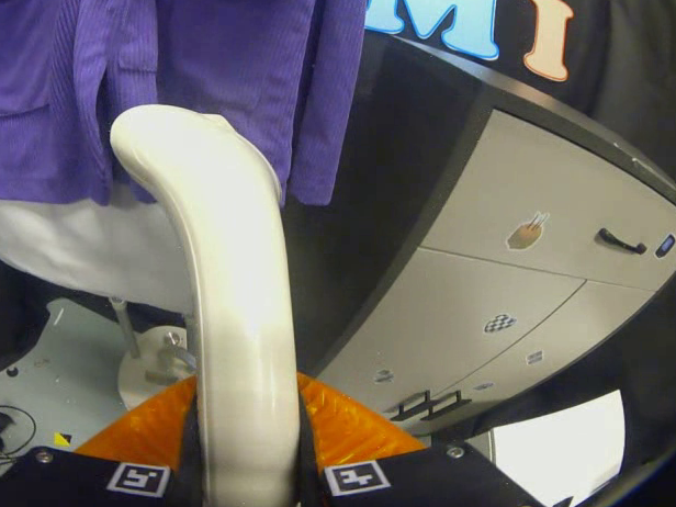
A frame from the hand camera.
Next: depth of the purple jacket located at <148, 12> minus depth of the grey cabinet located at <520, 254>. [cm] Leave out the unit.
-19.2
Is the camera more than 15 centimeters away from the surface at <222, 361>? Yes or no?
No.
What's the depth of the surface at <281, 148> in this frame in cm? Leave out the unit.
25.1
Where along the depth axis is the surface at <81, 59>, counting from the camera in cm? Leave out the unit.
14.2
